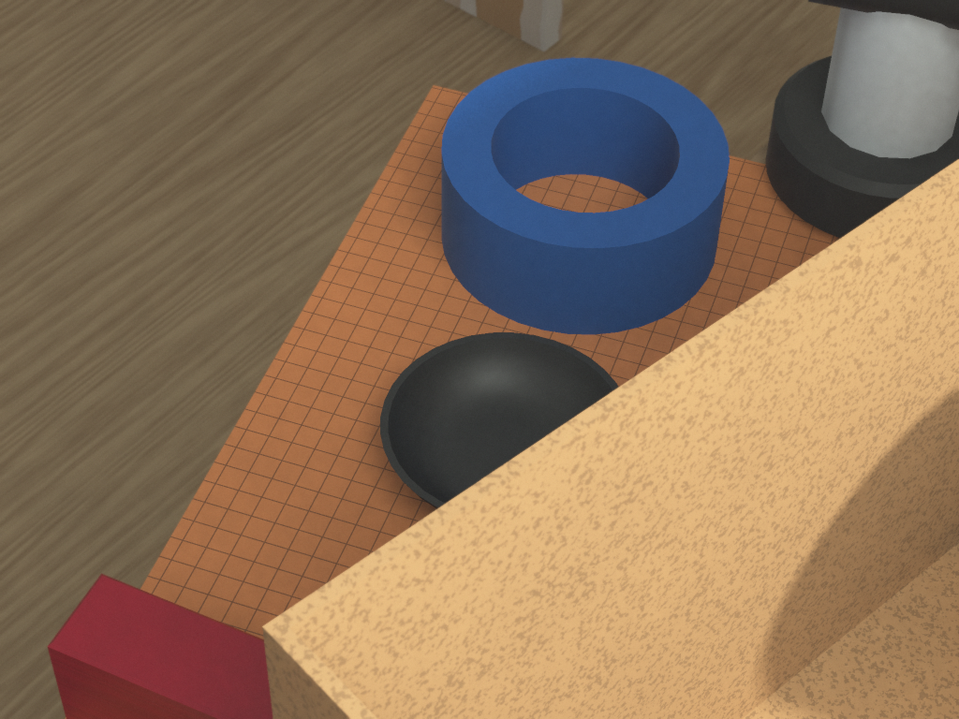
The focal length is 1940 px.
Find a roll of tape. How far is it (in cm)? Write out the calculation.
Position in the image: (574, 250)
Opposite edges: (441, 196), (723, 196)
Apparent size = 723 − 441 = 282 px
True size ≈ 11.2 cm
Distance = focal length × true size ÷ apparent size = 1940 × 11.2 ÷ 282 = 77.0 cm
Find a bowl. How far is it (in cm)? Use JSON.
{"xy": [481, 407], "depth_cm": 74.3}
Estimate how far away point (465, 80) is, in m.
2.203
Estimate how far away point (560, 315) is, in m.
0.769
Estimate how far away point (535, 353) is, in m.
0.745
